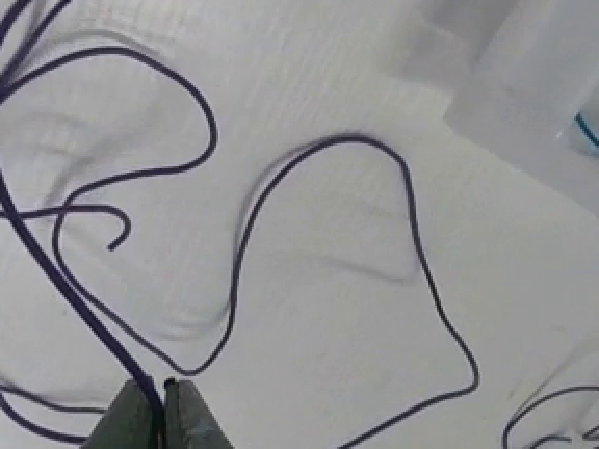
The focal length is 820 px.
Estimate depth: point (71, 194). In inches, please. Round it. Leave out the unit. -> 9
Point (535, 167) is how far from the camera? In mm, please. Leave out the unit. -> 230
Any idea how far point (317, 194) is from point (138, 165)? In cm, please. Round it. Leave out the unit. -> 6
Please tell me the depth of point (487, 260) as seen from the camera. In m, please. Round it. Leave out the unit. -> 0.31
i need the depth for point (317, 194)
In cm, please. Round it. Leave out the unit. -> 26
